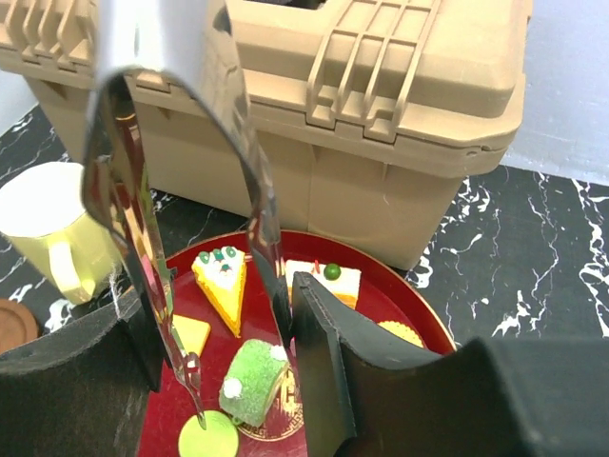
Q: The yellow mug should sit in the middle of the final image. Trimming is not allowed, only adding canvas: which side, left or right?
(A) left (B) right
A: (A)
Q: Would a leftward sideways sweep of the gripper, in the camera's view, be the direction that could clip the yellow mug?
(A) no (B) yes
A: (B)
